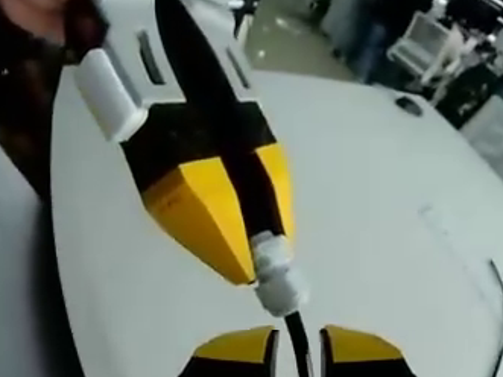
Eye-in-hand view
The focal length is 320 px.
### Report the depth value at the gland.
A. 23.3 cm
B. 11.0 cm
B.

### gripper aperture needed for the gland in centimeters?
1.6 cm

